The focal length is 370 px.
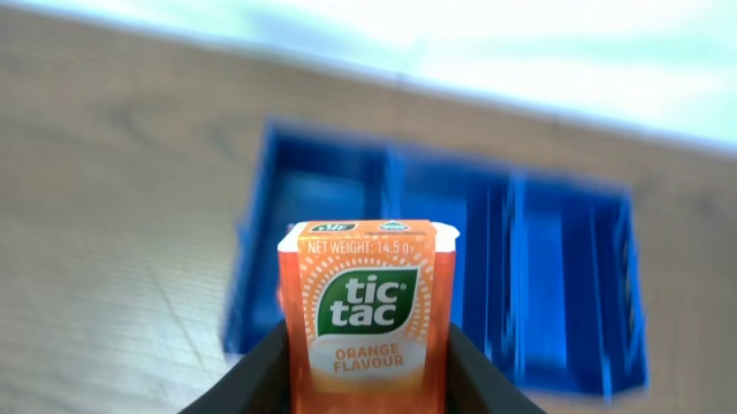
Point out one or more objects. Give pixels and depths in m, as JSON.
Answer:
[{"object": "blue tray", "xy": [553, 300], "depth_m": 0.357}, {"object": "upright orange candy box", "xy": [372, 301], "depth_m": 0.074}]

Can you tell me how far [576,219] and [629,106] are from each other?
14.4 cm

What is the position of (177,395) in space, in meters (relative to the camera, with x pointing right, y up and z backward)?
(-0.141, -0.145, -0.286)

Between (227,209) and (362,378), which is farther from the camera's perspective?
(227,209)

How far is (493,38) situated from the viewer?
308mm

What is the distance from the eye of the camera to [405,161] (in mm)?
292

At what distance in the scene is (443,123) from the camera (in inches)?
15.90

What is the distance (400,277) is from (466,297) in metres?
0.283

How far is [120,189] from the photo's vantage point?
32.5 cm

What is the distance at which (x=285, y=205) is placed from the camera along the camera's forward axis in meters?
0.340

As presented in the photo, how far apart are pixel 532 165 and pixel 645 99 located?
0.397 ft

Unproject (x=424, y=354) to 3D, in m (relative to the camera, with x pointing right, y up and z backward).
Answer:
(0.013, -0.030, -0.076)

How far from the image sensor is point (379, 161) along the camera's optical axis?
30.1 cm

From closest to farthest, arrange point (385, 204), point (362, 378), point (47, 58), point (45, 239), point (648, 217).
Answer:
point (362, 378) < point (385, 204) < point (45, 239) < point (47, 58) < point (648, 217)

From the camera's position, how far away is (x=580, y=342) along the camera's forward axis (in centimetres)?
32.2

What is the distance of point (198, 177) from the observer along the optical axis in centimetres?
34.0

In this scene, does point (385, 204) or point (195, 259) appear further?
point (195, 259)

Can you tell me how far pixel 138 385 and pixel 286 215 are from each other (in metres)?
0.174
